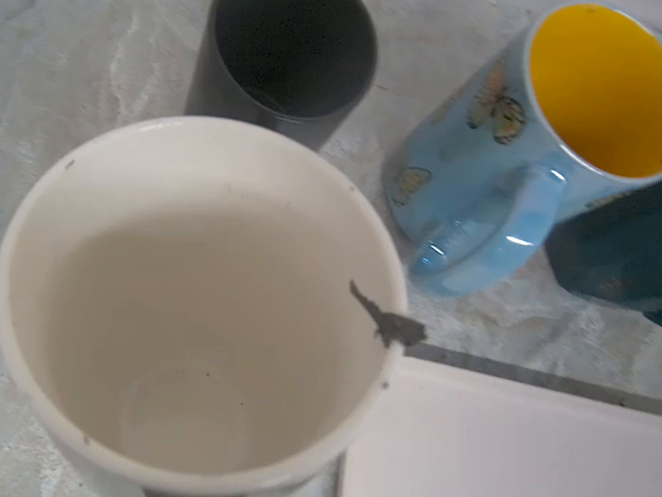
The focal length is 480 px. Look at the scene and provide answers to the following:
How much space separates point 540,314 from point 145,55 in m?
0.302

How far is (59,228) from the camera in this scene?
0.317 feet

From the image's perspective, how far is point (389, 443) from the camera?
0.293 meters

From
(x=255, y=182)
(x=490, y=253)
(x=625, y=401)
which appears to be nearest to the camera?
(x=255, y=182)

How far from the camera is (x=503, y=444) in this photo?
324mm

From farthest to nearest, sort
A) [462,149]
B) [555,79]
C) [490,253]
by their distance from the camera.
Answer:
[555,79], [462,149], [490,253]

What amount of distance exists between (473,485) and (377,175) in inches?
7.22

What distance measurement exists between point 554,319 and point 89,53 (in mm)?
342

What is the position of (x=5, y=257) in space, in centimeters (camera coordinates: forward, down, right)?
(7.8, 0.1, -6.1)

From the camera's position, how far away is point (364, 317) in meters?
0.105

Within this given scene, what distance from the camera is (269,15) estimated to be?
0.833ft

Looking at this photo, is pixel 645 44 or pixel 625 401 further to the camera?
pixel 625 401

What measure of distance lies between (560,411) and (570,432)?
12 mm

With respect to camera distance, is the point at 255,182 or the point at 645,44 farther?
the point at 645,44

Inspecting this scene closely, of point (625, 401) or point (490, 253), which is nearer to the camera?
point (490, 253)

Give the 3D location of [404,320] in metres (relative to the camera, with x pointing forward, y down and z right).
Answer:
(0.095, 0.013, 0.012)

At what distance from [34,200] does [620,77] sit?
0.288 metres

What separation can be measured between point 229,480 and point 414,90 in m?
0.342

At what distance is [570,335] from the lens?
0.371m

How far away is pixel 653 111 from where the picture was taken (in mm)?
284

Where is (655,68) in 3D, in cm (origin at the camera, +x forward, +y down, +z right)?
(28.4, -7.6, 14.1)

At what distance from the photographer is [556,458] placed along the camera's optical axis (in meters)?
0.336

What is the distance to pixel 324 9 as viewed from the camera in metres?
0.251
